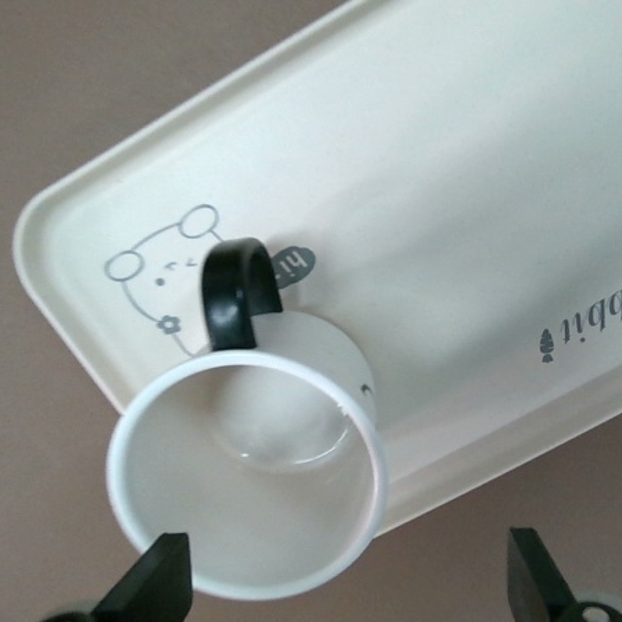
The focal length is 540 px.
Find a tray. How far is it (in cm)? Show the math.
Position in the image: (521, 182)
Edge pixels: (299, 32), (521, 463)
Size in pixels = √((521 - 299)² + (463 - 32)²) = 485 px
Physical size ≈ 22.5 cm
Depth = focal length · physical size / size in pixels = 540 · 22.5 / 485 = 25.1 cm
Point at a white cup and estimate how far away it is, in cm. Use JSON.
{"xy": [250, 479], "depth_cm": 25.6}
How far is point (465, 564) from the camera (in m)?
0.298
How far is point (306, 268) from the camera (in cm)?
25.1
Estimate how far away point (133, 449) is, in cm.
18.5
